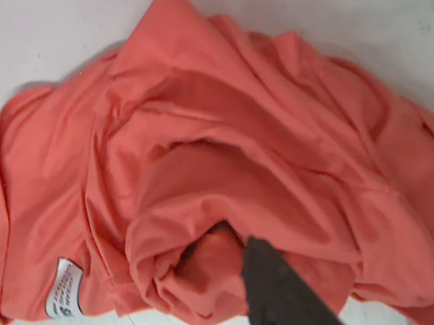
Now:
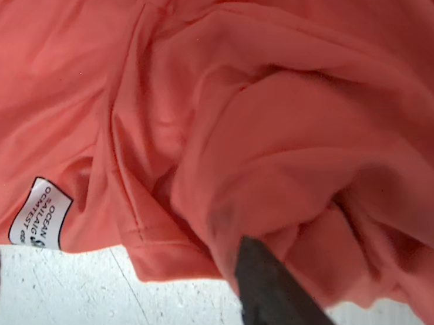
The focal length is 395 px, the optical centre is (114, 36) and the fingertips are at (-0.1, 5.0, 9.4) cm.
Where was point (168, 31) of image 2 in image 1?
[114, 131]
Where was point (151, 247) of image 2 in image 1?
[120, 289]
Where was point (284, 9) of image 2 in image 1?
[175, 102]
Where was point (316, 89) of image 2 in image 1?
[206, 150]
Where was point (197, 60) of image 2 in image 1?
[137, 146]
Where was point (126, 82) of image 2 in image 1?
[91, 172]
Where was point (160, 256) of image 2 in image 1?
[127, 295]
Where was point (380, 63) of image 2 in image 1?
[230, 129]
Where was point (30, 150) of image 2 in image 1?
[49, 236]
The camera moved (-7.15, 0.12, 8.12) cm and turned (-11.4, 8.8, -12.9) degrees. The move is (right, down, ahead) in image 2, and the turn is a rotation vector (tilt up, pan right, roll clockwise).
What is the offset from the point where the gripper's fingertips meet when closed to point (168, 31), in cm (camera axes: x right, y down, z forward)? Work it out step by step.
Same point in image 1: (114, 131)
Lens distortion: small
Without the rotation = (114, 131) rotated by (11.4, -8.8, 12.9) degrees = (42, 43)
Disparity in x = 42 - 168 = -126 px
Pixels from centre = 42 - 114 = -72 px
Depth = (focal length * move right - pixels from centre * move ahead) / disparity = (395 * (-7.15) - (-72) * 8.12) / (-126) = (-2824.25 - (-584.64)) / (-126) = -2239.61 / (-126) = 17.8 cm
Right of the camera = (x - centre x) * depth / focal length = (168 - 114) * 17.8 / 395 = 2.4 cm
Down from the camera = (y - centre y) * depth / focal length = (31 - 36) * 17.8 / 395 = -0.2 cm
Offset = (right, down, depth) - fingertips = (2.4, -0.2, 17.8) - (-0.1, 5.0, 9.4) = (2.5, -5.2, 8.4) cm
Would the fingertips close on that exact spot? no
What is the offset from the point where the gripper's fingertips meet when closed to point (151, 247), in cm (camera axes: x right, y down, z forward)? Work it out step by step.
Same point in image 1: (120, 289)
Lens distortion: small
Without the rotation = (120, 289) rotated by (11.4, -8.8, 12.9) degrees = (18, 183)
Disparity in x = 18 - 151 = -133 px
Pixels from centre = 18 - 114 = -96 px
Depth = (focal length * move right - pixels from centre * move ahead) / disparity = (395 * (-7.15) - (-96) * 8.12) / (-133) = (-2824.25 - (-779.52)) / (-133) = -2044.73 / (-133) = 15.4 cm
Right of the camera ≈ 1.4 cm
Down from the camera ≈ 7.6 cm
Offset = (right, down, depth) - fingertips = (1.4, 7.6, 15.4) - (-0.1, 5.0, 9.4) = (1.5, 2.6, 6.0) cm
Would the fingertips close on that exact spot? no
